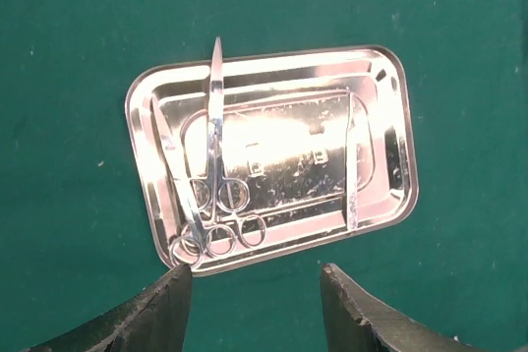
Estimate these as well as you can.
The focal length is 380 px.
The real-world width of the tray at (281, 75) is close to 170 millimetres.
